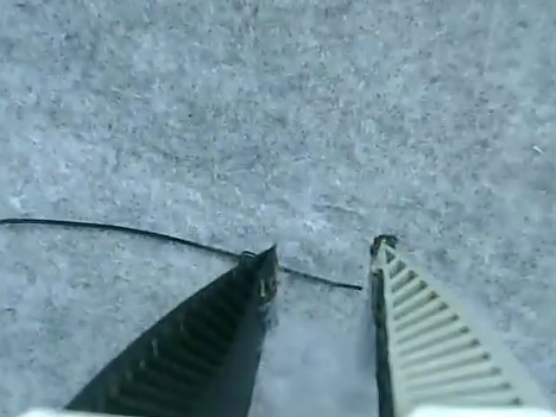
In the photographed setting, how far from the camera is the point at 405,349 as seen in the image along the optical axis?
9.7cm

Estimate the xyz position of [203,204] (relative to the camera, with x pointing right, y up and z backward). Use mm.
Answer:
(-22, 1, -159)

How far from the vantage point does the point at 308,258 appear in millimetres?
159

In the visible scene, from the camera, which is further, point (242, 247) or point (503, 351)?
point (242, 247)

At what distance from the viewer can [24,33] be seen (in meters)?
0.155

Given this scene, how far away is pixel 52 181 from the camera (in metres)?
0.162

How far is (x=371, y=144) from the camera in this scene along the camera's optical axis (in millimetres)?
152

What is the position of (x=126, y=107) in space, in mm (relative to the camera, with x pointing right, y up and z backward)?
(-44, 29, -156)

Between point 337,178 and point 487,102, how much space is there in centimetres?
4.6

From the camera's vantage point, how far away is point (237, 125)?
154 millimetres

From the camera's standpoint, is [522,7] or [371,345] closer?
[522,7]

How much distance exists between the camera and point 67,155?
0.160m

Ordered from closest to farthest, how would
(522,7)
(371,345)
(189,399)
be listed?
1. (189,399)
2. (522,7)
3. (371,345)

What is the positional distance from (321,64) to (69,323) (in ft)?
0.360

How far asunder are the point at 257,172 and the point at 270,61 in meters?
0.032

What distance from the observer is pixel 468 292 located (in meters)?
0.157

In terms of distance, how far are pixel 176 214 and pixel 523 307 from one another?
0.344ft

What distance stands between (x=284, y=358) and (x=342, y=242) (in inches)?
1.57

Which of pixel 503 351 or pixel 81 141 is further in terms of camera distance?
pixel 81 141

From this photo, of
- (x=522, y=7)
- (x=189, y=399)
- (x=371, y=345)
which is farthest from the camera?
(x=371, y=345)

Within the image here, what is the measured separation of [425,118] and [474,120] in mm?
13

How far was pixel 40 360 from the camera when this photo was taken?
0.569 feet

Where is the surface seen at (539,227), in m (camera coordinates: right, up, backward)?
(0.074, -0.005, -0.151)
